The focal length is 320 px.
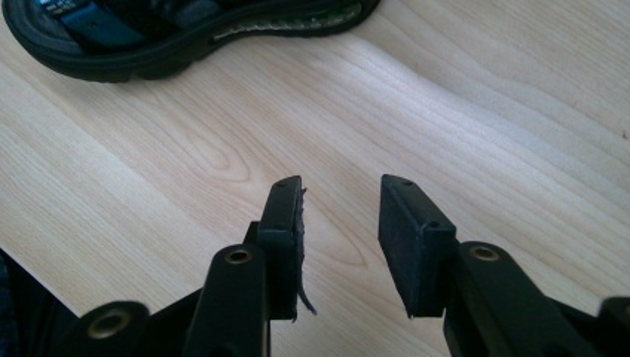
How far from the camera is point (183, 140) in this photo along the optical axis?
181 mm

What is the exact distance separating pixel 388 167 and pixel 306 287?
0.076m

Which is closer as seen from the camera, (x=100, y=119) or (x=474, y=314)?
(x=474, y=314)

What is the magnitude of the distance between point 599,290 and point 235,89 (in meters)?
0.213

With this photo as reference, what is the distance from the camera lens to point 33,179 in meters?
0.186

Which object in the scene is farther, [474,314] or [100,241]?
[100,241]

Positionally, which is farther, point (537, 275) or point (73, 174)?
point (73, 174)

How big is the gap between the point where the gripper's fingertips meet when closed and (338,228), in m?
0.061

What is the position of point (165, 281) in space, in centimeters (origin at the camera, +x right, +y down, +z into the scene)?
(-8.0, 5.6, 17.4)

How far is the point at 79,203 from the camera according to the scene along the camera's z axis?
18.2 cm

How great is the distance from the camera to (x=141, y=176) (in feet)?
0.593

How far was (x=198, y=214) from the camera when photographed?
0.578ft

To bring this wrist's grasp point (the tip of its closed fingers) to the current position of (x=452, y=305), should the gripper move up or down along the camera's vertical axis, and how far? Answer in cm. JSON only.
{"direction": "down", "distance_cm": 2.2}

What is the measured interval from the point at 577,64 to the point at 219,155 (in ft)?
0.642

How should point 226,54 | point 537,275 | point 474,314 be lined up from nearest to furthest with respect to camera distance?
point 474,314 → point 537,275 → point 226,54

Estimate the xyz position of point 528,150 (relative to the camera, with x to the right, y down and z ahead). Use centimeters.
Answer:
(11.0, -1.4, 16.6)

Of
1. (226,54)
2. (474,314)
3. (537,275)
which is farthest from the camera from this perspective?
(226,54)

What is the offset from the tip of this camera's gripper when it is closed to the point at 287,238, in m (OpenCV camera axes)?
(-0.015, 0.007, -0.038)

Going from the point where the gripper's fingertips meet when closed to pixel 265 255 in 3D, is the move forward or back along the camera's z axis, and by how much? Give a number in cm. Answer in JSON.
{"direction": "back", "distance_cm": 3.8}

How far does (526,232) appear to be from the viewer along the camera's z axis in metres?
0.162

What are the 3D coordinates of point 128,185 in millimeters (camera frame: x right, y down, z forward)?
(-105, 4, 181)

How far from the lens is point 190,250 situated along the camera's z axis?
0.175m

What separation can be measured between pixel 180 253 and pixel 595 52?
0.243 m

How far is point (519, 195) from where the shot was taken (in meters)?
0.164

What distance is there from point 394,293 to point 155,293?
127 millimetres

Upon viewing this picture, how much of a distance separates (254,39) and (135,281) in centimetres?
15.0

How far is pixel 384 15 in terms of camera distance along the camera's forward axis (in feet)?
0.585
